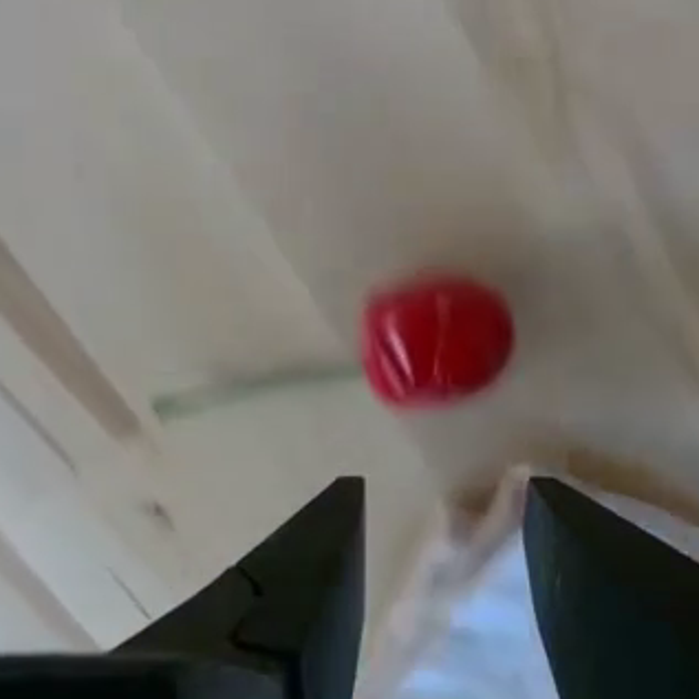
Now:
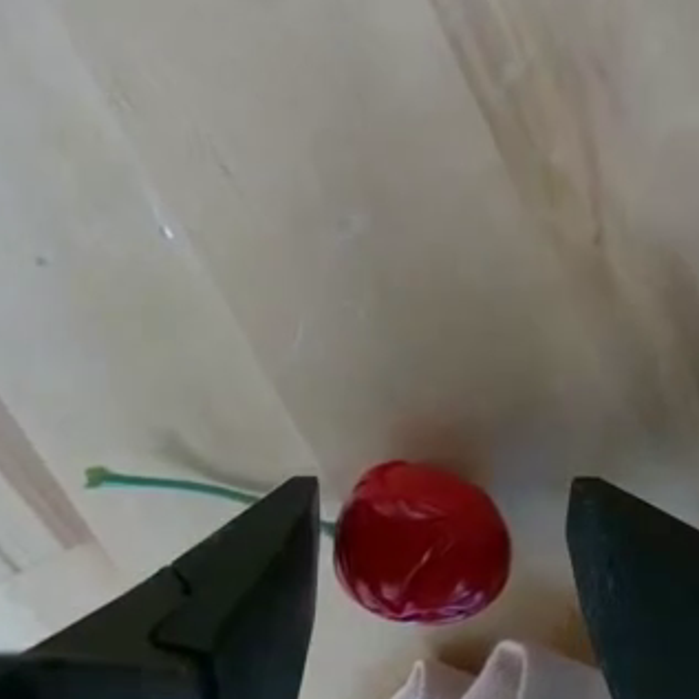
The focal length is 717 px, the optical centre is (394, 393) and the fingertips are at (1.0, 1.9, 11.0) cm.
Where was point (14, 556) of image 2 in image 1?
[66, 448]
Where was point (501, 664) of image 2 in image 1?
[509, 495]
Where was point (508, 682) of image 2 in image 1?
[513, 515]
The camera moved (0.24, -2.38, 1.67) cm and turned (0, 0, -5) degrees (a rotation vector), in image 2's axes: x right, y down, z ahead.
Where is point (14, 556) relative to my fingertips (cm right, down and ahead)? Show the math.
Same point in image 1: (66, 448)
Lens distortion: small
Corrected for the turn = (66, 448) rotated by (0, 0, 5) degrees = (62, 419)
Shift in y = 419 - 556 = -137 px
Pixels from centre = 419 - 393 = 26 px
Depth = (focal length * move down - pixels from centre * move ahead) / shift = (717 * (-2.38) - 26 * 1.67) / (-137) = (-1706.46 - 43.42) / (-137) = -1749.88 / (-137) = 12.8 cm
Right of the camera = (x - centre x) * depth / focal length = (14 - 394) * 12.8 / 717 = -6.8 cm
Down from the camera = (y - centre y) * depth / focal length = (556 - 393) * 12.8 / 717 = 2.9 cm
Offset = (right, down, depth) - fingertips = (-6.8, 2.9, 12.8) - (1.0, 1.9, 11.0) = (-7.8, 1.0, 1.8) cm
Between the fingers? no
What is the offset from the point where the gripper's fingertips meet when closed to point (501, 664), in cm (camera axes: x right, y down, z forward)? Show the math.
Same point in image 1: (509, 495)
Lens distortion: small
Corrected for the turn = (509, 495) rotated by (0, 0, 5) degrees = (500, 505)
Shift in y = 505 - 664 = -159 px
Pixels from centre = 505 - 393 = 112 px
Depth = (focal length * move down - pixels from centre * move ahead) / shift = (717 * (-2.38) - 112 * 1.67) / (-159) = (-1706.46 - 187.04) / (-159) = -1893.5 / (-159) = 11.9 cm
Right of the camera = (x - centre x) * depth / focal length = (501 - 394) * 11.9 / 717 = 1.8 cm
Down from the camera = (y - centre y) * depth / focal length = (664 - 393) * 11.9 / 717 = 4.5 cm
Offset = (right, down, depth) - fingertips = (1.8, 4.5, 11.9) - (1.0, 1.9, 11.0) = (0.8, 2.6, 0.9) cm
Between the fingers? no
